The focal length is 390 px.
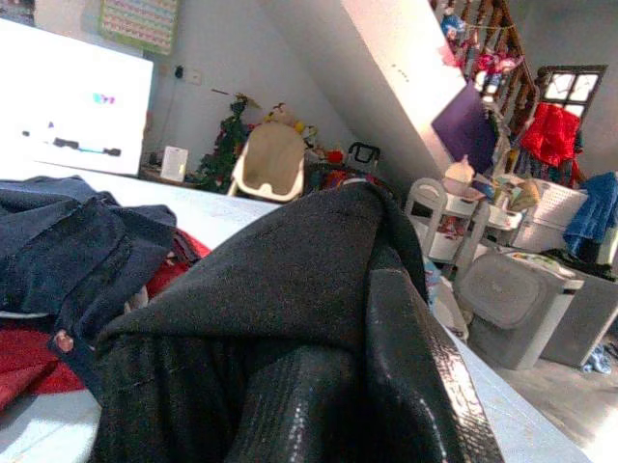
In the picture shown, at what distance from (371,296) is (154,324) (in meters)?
0.039

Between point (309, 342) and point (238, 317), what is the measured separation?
0.013 m

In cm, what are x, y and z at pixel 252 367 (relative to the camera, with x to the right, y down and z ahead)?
(-1.0, 2.4, 6.8)

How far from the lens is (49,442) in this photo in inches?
8.70

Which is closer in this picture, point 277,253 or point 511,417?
point 277,253

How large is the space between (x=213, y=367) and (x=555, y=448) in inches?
17.32

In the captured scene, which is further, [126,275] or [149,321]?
[126,275]

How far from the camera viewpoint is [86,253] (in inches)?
10.55

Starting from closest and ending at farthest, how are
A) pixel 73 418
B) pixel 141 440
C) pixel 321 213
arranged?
pixel 141 440 < pixel 321 213 < pixel 73 418

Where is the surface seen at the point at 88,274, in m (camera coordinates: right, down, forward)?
(-0.146, 0.030, 0.261)

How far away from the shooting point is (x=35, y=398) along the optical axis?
242 millimetres

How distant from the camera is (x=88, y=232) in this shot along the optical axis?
28.0cm

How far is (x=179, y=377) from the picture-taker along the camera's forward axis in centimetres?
6.6

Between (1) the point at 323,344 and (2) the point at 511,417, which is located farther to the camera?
(2) the point at 511,417

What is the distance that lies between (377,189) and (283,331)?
0.066 metres

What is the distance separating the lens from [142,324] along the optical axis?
0.223 ft

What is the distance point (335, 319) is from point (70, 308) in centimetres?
23.9

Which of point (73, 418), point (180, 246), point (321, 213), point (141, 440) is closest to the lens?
point (141, 440)

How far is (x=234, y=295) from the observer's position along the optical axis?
7.0 centimetres

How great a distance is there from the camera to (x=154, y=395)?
0.065m

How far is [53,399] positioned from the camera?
0.244 metres

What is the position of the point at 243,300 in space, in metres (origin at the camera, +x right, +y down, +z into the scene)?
(-0.011, 0.013, 0.069)
